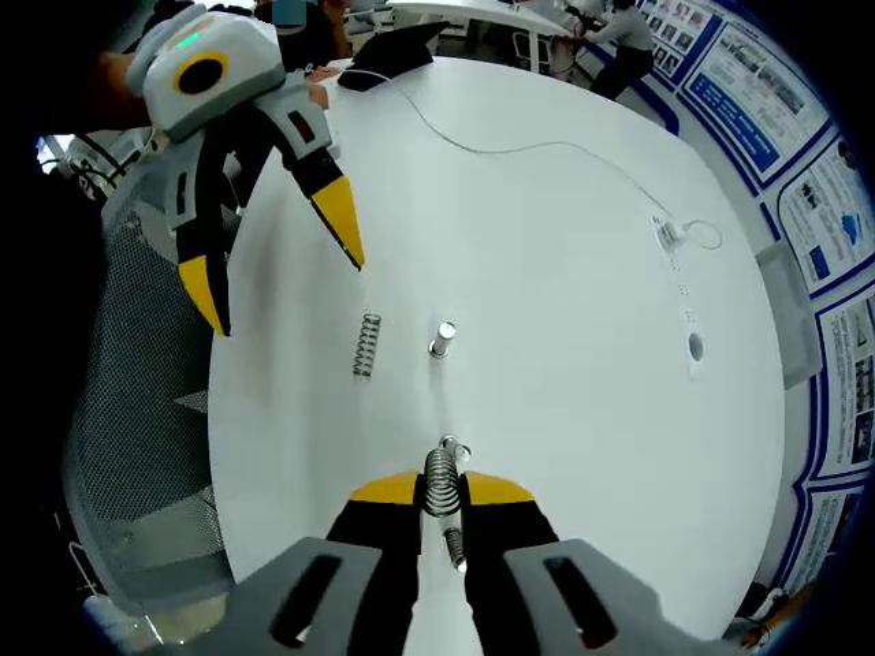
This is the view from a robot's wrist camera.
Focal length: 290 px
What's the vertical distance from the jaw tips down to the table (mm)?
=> 106 millimetres
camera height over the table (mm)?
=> 242 millimetres
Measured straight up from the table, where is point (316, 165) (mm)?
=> 141 millimetres
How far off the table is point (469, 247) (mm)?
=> 0 millimetres
